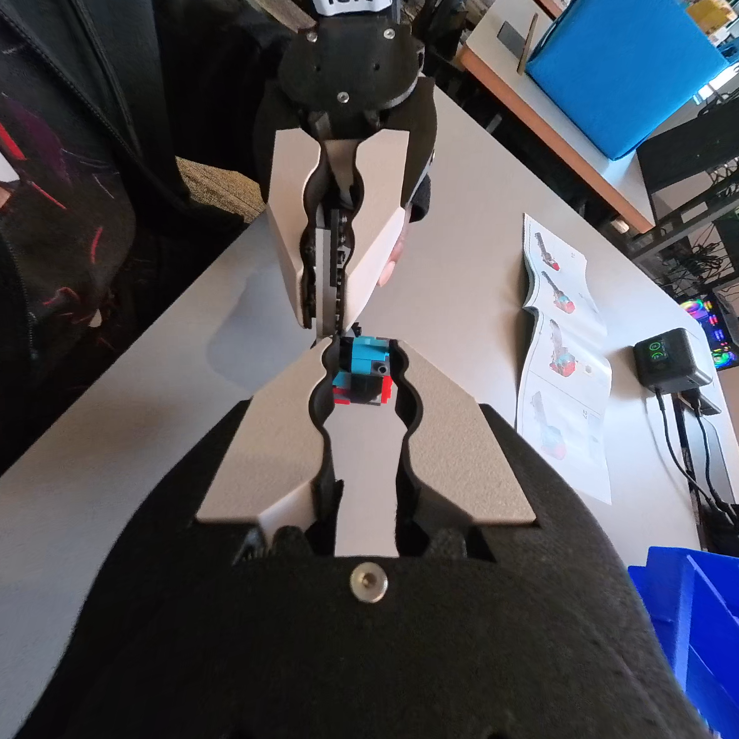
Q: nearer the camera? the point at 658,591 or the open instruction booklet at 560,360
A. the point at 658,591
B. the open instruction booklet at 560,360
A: A
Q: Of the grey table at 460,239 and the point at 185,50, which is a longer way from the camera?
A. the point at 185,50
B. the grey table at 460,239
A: B
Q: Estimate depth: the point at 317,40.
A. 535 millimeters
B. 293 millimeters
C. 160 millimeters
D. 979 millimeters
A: C
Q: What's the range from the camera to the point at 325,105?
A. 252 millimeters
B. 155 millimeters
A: B
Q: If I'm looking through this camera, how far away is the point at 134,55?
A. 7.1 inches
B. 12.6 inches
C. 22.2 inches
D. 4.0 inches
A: A
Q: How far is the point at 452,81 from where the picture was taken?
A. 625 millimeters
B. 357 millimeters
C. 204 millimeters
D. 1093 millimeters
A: D
